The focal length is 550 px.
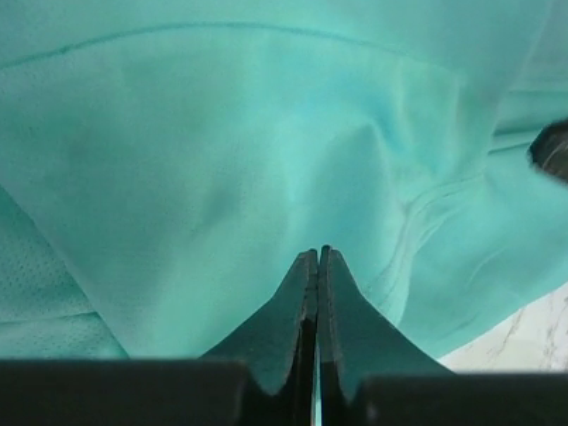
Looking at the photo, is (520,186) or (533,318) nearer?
(520,186)

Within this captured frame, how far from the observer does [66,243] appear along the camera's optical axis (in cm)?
14.5

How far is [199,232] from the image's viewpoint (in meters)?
0.164

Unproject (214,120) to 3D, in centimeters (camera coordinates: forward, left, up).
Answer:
(16.1, 2.0, 2.7)

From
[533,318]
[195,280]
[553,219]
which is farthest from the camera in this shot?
[533,318]

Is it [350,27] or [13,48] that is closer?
[13,48]

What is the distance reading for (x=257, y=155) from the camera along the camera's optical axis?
0.172 meters

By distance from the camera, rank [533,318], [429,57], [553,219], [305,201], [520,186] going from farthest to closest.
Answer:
[533,318]
[553,219]
[520,186]
[429,57]
[305,201]

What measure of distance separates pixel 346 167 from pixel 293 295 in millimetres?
97

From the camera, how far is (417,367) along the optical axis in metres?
0.073

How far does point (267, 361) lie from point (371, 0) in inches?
5.90

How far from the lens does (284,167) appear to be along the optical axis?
18.0 cm

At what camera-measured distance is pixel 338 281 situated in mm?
113

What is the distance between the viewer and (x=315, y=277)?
0.389ft

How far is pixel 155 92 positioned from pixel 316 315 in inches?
3.26

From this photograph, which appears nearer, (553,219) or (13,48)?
(13,48)

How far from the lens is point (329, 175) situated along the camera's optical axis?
0.631ft

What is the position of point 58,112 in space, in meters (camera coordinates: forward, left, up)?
(0.136, 0.054, 0.024)

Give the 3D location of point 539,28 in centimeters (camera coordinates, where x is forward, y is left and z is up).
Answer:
(26.0, -12.6, 9.1)

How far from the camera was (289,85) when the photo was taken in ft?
0.578

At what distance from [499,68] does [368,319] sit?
0.641 ft

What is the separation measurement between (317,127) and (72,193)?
0.081m

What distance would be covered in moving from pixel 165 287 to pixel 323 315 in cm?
7.5
